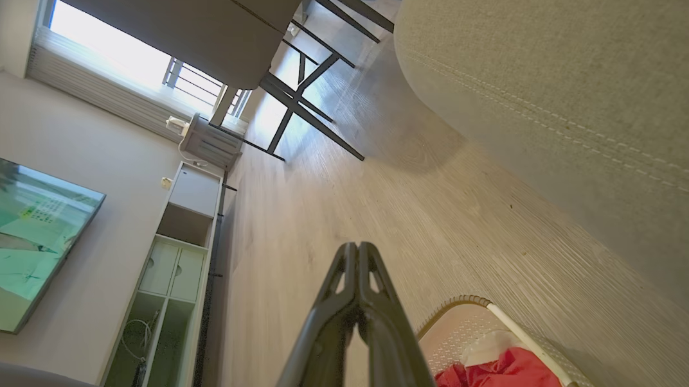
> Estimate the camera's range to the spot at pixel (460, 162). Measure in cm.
Roughly 70.4 cm.
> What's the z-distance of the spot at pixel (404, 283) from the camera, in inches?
Roughly 28.0 in.
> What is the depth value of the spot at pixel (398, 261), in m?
Roughly 0.759 m.
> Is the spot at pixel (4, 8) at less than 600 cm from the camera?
Yes.
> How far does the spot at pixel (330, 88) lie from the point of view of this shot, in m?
Roughly 1.665 m.
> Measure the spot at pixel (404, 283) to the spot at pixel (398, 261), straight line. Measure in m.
Roughly 0.063 m.
